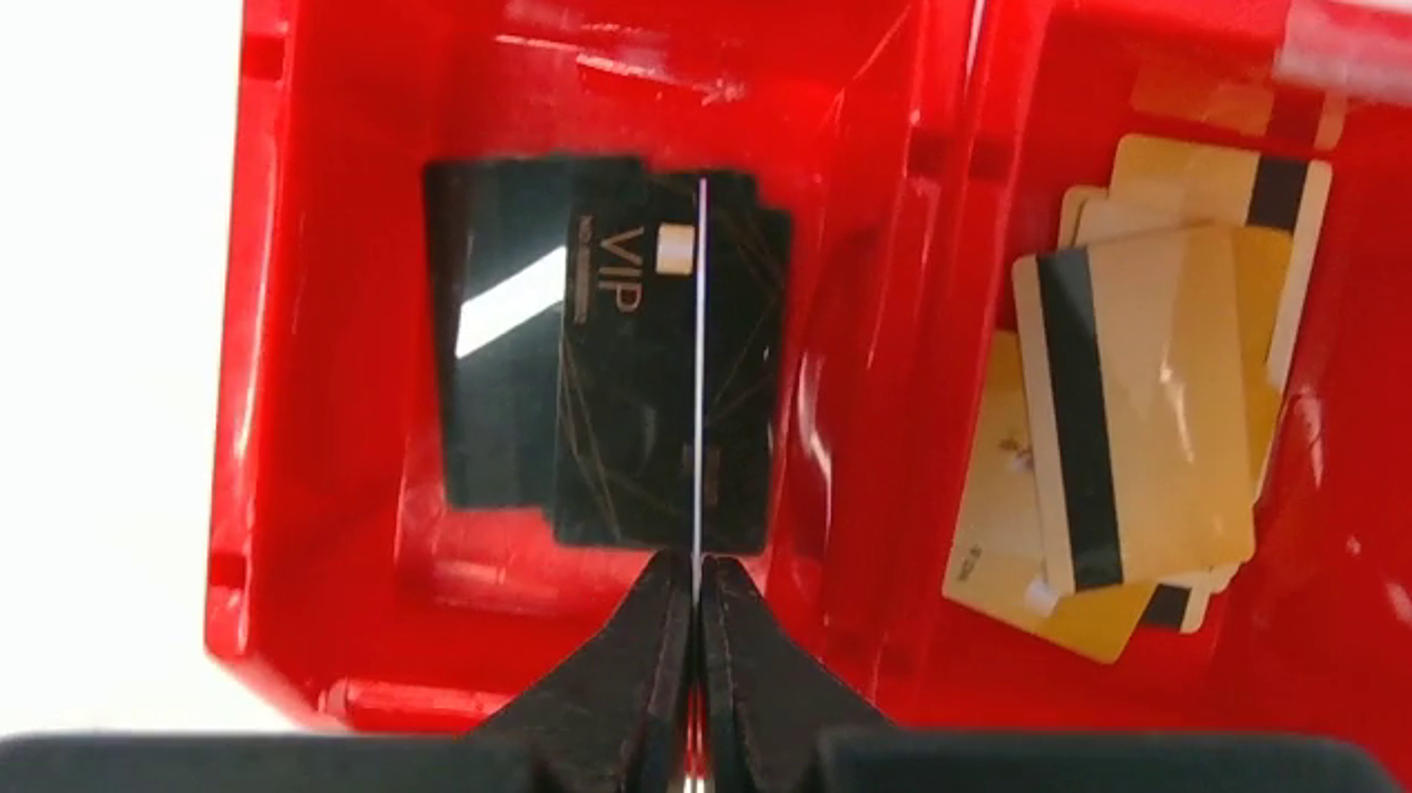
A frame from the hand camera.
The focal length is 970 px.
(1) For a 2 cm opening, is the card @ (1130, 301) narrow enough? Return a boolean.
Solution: False
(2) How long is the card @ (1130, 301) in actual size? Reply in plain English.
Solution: Approximately 8.5 cm.
